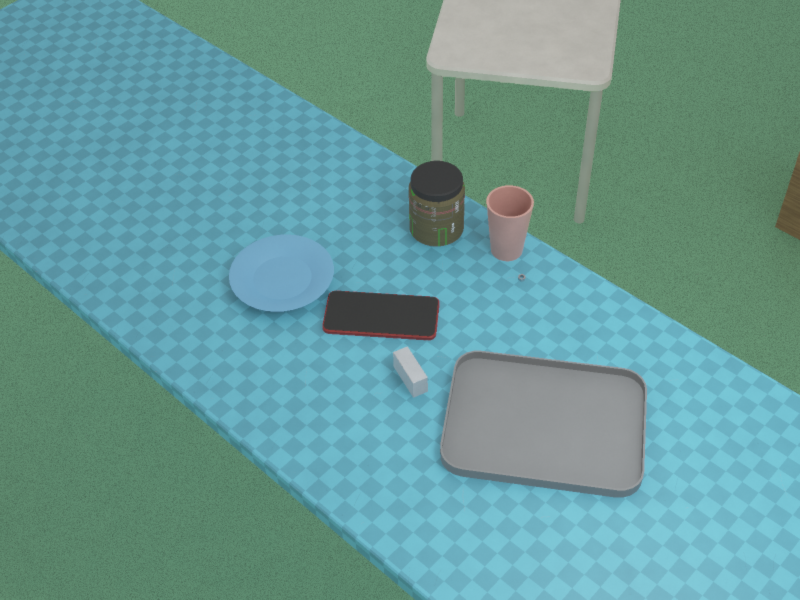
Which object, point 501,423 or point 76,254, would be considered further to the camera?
point 76,254

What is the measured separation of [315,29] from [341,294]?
7.044 feet

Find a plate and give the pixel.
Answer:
(281, 273)

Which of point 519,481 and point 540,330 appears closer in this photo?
point 519,481

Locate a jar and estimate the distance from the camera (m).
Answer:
[436, 203], 1.537 m

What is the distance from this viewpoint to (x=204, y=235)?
5.351ft

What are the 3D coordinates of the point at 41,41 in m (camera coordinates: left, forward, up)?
(0.638, 1.963, 0.460)

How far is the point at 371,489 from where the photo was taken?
1337 millimetres

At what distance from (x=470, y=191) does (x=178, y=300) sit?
61.16 inches

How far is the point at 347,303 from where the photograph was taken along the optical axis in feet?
5.00

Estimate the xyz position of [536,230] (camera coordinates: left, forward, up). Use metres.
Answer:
(-0.357, 2.883, 0.182)

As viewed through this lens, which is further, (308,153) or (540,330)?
(308,153)

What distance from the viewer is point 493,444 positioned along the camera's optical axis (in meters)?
1.37

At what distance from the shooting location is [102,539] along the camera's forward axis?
7.584ft

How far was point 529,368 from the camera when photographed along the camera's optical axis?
1.45m

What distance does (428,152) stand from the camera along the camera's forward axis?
3.10 m

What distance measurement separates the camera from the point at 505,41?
2.66 meters

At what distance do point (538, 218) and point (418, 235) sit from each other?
1367 millimetres

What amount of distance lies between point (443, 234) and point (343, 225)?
15.8cm
